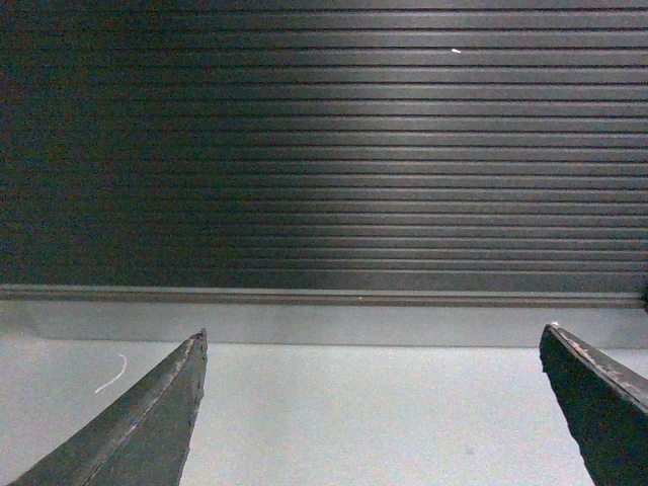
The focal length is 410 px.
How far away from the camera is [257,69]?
0.56m

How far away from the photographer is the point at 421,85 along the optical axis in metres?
0.57

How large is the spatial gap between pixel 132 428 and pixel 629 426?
0.09 m

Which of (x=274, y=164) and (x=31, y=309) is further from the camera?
(x=31, y=309)

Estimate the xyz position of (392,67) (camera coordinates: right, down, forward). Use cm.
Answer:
(8.1, -25.3, 55.6)

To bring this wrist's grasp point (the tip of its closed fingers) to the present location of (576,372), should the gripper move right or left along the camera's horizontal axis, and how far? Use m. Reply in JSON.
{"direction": "right", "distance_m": 0.041}

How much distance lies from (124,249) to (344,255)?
1.254ft

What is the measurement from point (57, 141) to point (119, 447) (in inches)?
27.23

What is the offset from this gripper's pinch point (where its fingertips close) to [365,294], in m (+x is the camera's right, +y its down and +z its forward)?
(0.050, 0.057, 0.651)

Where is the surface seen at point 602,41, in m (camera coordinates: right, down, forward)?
(0.358, -0.279, 0.537)

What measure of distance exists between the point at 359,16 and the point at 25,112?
1.631ft

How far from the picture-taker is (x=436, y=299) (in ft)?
2.49

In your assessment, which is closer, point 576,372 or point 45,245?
point 576,372

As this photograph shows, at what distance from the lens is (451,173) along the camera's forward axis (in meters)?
0.63

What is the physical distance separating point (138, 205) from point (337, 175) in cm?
32.8

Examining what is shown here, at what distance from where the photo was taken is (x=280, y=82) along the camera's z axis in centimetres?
56.7

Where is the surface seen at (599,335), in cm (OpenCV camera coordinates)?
(52.1, 16.6, 79.0)

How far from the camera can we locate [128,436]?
6.9cm

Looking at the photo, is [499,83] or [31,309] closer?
[499,83]

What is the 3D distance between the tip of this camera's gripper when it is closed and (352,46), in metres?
0.54

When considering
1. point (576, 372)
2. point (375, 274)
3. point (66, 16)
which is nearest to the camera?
point (576, 372)

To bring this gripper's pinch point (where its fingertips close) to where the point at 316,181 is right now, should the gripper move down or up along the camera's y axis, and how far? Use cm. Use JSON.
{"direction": "up", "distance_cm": 13.1}

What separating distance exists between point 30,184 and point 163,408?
0.74 m

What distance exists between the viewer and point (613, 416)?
7.5cm

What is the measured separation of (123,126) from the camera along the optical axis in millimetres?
595

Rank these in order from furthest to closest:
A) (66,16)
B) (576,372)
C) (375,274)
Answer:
(375,274) → (66,16) → (576,372)

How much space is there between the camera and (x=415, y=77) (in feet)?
1.84
